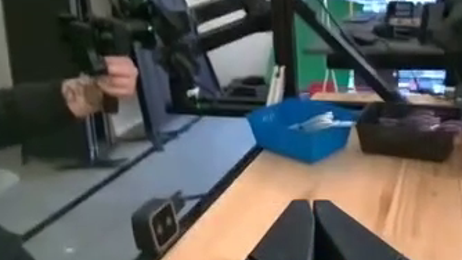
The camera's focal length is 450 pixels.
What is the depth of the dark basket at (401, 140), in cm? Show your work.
Physical size ≈ 14.5 cm
Opposite edges: (356, 126), (455, 136)
Size in pixels = √((455 − 356)² + (136 − 126)²) = 100 px
Distance = focal length × physical size ÷ size in pixels = 450 × 14.5 ÷ 100 = 65.2 cm
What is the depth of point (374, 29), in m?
1.215
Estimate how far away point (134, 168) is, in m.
2.771
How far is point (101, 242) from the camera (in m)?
2.045
